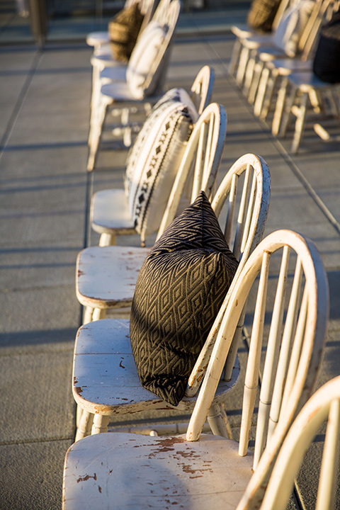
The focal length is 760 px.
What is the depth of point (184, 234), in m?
1.52
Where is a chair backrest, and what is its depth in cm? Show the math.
Position in the image: (271, 334)
Edges: (237, 508), (295, 232)
Size in pixels = √((295 - 237)² + (508 - 232)²) = 282 px
Actual size ≈ 47.2 cm
Distance = focal length × actual size / size in pixels = 760 × 47.2 / 282 = 127.2 cm
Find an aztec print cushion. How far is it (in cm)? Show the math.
Position in the image: (178, 299)
Edges: (155, 393), (204, 193)
Size in pixels = √((204 - 155)² + (393 - 193)²) = 206 px
Actual size ≈ 39.0 cm
Distance = focal length × actual size / size in pixels = 760 × 39.0 / 206 = 143.9 cm
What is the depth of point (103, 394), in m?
1.48
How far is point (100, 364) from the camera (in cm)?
156.1
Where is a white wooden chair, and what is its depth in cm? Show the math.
Position in the image: (241, 248)
Edges: (80, 437), (267, 167)
Size in pixels = √((267 - 80)² + (437 - 167)²) = 328 px
Actual size ≈ 65.7 cm
Distance = focal length × actual size / size in pixels = 760 × 65.7 / 328 = 152.2 cm
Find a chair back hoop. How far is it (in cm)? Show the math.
Position in the image: (241, 243)
Edges: (192, 396), (256, 156)
Size in pixels = √((256 - 192)² + (396 - 156)²) = 248 px
Actual size ≈ 48.1 cm
Distance = focal length × actual size / size in pixels = 760 × 48.1 / 248 = 147.4 cm
